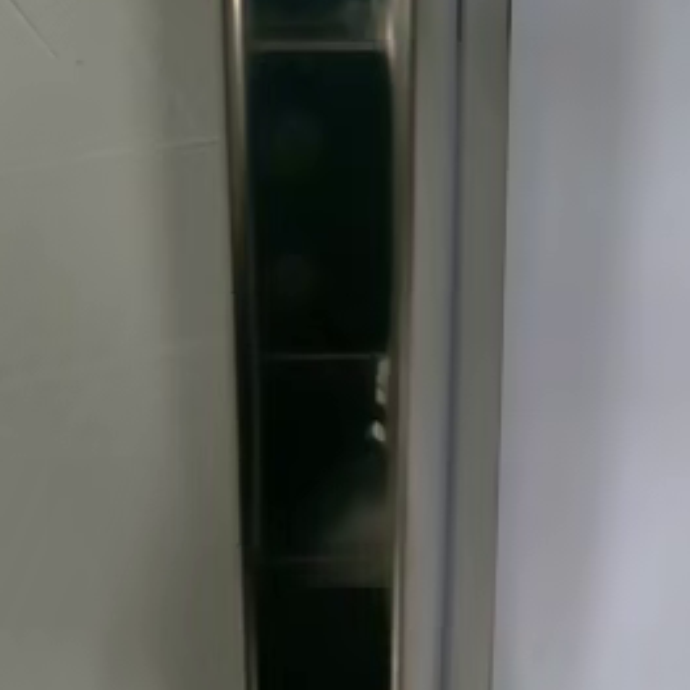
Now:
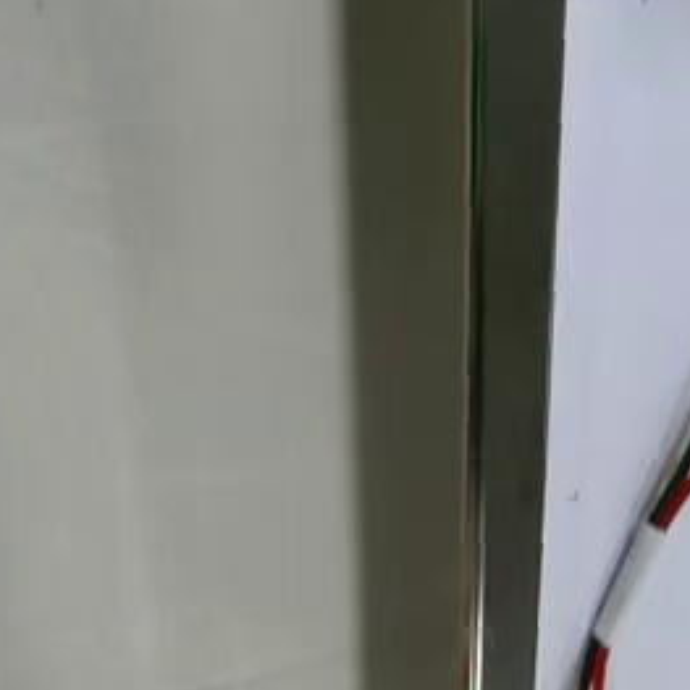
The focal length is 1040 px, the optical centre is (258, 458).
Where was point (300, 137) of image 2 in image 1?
out of view
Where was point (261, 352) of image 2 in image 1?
out of view
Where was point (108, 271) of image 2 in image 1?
out of view
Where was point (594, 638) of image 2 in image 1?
out of view
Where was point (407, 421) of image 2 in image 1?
out of view
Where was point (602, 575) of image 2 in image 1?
out of view
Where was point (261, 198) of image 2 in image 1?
out of view
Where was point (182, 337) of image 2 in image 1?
out of view
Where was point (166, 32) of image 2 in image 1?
out of view
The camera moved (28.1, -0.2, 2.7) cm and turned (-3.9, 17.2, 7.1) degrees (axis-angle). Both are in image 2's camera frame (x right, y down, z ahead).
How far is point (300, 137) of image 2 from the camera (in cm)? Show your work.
Match in image 1: out of view, so can't triangulate
Estimated depth ≈ 14.9 cm
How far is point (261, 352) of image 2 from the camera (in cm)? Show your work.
Match in image 1: out of view, so can't triangulate
Estimated depth ≈ 15.9 cm
